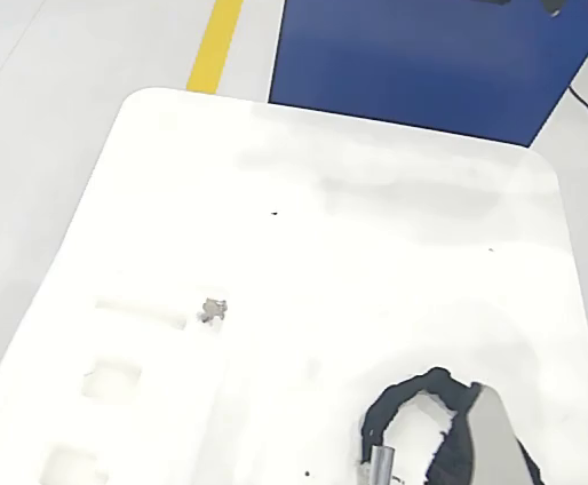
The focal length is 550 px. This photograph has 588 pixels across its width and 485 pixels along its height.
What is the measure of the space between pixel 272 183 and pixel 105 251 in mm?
247

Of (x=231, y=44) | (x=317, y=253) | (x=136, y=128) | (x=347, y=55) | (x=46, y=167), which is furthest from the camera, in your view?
(x=231, y=44)

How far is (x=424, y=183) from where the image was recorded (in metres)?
0.781

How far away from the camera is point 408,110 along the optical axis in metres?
0.919

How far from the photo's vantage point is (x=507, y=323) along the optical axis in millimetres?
648

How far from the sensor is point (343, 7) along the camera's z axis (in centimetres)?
82.2

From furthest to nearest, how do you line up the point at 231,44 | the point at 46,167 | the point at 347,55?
1. the point at 231,44
2. the point at 46,167
3. the point at 347,55

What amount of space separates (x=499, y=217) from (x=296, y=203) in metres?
0.255

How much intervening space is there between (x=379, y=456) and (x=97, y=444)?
243mm

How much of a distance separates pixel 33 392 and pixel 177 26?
1.836 metres

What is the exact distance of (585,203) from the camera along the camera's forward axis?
1829 millimetres

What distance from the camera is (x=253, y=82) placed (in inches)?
74.88

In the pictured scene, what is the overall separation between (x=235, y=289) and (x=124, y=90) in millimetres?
1374

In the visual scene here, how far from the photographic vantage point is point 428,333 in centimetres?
61.9

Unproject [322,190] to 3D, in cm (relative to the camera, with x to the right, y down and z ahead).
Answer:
(3.3, -6.4, 73.9)

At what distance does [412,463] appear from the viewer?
510 mm

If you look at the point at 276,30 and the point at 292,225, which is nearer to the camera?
the point at 292,225

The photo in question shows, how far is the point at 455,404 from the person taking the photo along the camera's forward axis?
21.76 inches

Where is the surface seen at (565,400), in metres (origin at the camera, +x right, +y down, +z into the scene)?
(0.277, 0.162, 0.593)

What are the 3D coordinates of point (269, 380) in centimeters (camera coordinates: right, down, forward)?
(-2.2, 13.5, 54.2)

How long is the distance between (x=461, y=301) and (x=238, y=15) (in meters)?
1.772

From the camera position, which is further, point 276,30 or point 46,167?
point 276,30

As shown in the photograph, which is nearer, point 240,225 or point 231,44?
point 240,225
